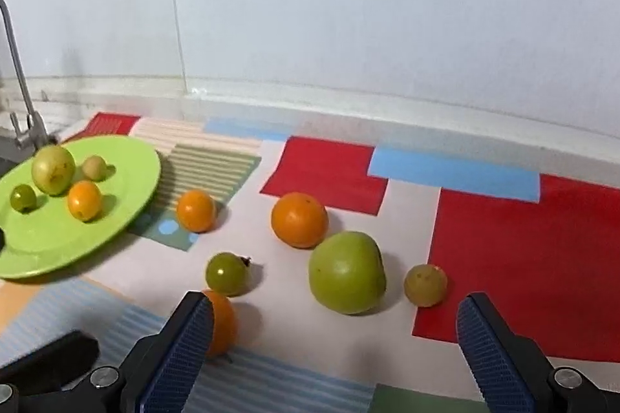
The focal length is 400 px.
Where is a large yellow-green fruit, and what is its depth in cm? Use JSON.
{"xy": [55, 163], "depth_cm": 31.6}
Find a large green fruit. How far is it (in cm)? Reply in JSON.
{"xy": [346, 265], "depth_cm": 22.0}
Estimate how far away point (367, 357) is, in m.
0.214
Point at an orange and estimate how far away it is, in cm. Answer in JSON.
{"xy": [299, 216], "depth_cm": 27.4}
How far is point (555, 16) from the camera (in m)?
0.281
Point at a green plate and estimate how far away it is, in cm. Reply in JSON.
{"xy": [47, 239], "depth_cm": 28.2}
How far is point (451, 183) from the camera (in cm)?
34.4
